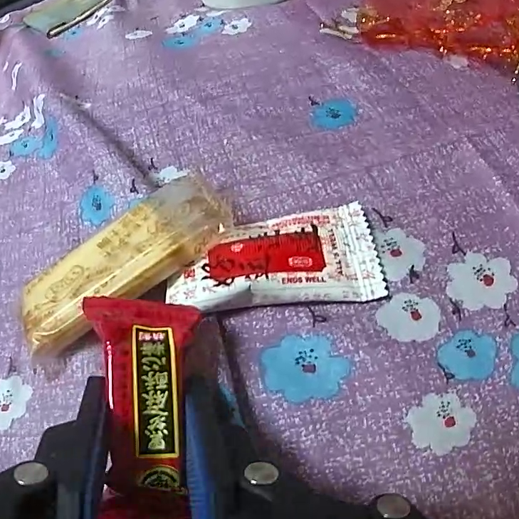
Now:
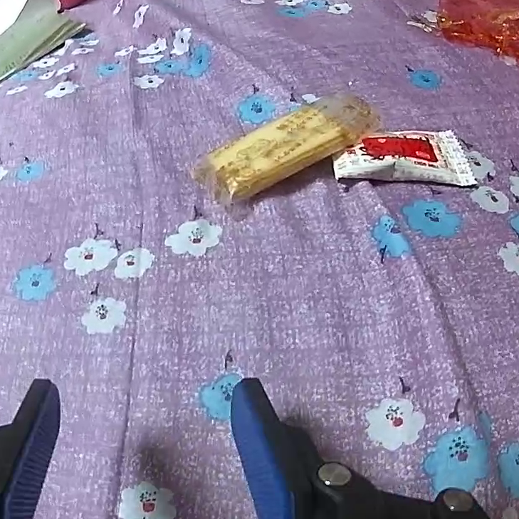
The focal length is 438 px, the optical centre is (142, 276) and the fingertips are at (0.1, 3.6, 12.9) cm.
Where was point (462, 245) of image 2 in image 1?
[346, 411]
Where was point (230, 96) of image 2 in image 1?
[74, 185]
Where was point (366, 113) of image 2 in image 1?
[215, 208]
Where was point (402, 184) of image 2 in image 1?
[268, 310]
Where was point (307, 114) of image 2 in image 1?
[137, 218]
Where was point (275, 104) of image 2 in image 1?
[114, 197]
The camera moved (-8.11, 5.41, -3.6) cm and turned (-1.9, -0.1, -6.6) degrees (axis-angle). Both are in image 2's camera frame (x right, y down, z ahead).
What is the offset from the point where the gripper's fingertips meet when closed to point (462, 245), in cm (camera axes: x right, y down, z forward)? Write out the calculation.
Match in image 1: (346, 411)
Lens distortion: too large to triangulate
Depth by eye ≈ 14.8 cm
Right of the camera ≈ 13.5 cm
Down from the camera ≈ -1.3 cm
Offset = (right, down, depth) − fingertips = (13.5, -1.3, 14.8) − (0.1, 3.6, 12.9) = (13.4, -4.9, 1.9) cm
Between the fingers? no
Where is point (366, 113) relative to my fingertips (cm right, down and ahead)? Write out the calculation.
Match in image 1: (215, 208)
Lens distortion: too large to triangulate
Depth by eye ≈ 18.1 cm
Right of the camera ≈ 10.8 cm
Down from the camera ≈ -7.9 cm
Offset = (right, down, depth) − fingertips = (10.8, -7.9, 18.1) − (0.1, 3.6, 12.9) = (10.7, -11.5, 5.2) cm
Between the fingers? no
